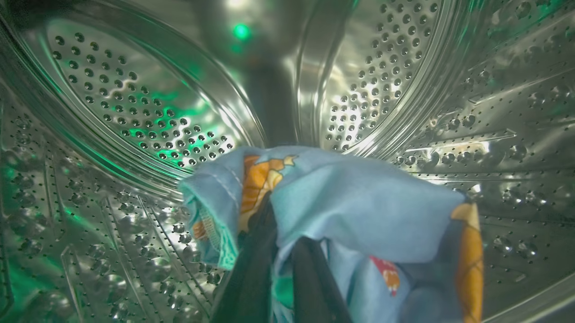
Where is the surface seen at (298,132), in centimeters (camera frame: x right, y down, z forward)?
(1.9, -3.1, 31.1)

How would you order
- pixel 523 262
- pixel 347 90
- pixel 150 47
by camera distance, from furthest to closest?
pixel 347 90, pixel 150 47, pixel 523 262

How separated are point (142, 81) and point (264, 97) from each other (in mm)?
148

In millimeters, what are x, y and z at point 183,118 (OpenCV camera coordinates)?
(-136, -49, 297)

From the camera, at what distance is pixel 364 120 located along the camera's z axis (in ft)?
1.071

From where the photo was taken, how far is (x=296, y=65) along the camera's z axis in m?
0.264

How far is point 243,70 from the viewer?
0.258m

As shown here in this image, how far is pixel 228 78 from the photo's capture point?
0.862 feet

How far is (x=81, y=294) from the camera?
0.599 ft

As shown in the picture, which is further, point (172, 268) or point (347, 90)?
point (347, 90)

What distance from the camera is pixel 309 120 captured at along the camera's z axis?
30.6 cm

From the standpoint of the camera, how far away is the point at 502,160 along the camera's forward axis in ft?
0.668

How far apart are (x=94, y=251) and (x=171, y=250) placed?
7.7cm

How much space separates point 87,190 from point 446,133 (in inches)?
16.78

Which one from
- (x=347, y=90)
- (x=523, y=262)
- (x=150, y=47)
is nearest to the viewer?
(x=523, y=262)

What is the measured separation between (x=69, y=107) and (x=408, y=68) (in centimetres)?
43.3

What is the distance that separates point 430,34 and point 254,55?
8.80 inches

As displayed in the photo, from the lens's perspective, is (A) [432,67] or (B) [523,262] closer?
(B) [523,262]

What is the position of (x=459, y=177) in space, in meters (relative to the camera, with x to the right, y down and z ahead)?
(0.189, 0.025, 0.236)

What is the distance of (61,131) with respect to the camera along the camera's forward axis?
252 millimetres

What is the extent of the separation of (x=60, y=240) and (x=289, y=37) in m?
0.306

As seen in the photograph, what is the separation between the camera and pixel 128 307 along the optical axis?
197 mm
